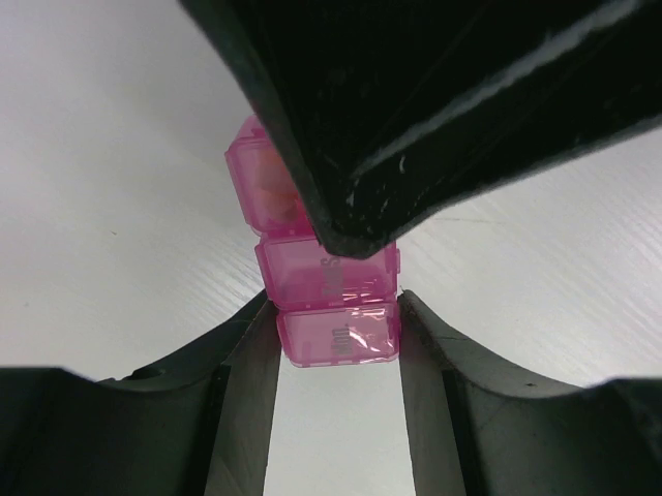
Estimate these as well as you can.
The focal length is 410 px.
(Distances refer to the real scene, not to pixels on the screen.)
How much distance lies between point [118, 75] and point [270, 212], point to point? Answer in a sentence.
=> The actual distance between point [118, 75] and point [270, 212] is close to 10.4 centimeters.
Give me the range from the camera to point [41, 82]. Answer in a sentence.
=> Seen from the camera, point [41, 82] lies at a depth of 15.9 centimeters.
What's the distance from my viewpoint to point [485, 477]? Answer in a sentence.
=> Point [485, 477] appears at a camera distance of 6.4 centimeters.
